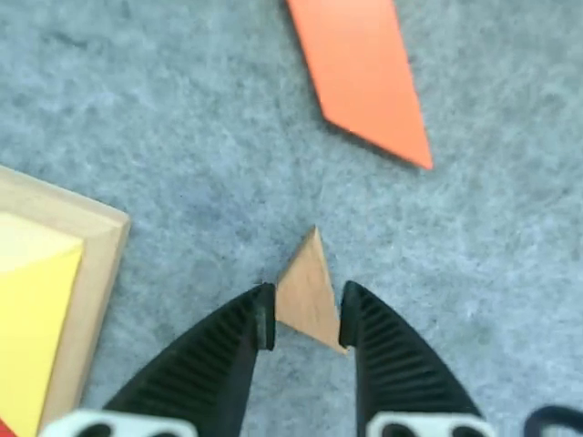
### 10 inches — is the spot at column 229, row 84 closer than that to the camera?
Yes.

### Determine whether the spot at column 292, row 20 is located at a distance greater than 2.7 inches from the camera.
Yes.

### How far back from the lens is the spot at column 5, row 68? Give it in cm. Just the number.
11.9

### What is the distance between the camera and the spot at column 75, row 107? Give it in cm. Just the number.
12.2

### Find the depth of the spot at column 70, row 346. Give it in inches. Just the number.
5.6

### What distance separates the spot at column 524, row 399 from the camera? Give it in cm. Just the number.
16.0

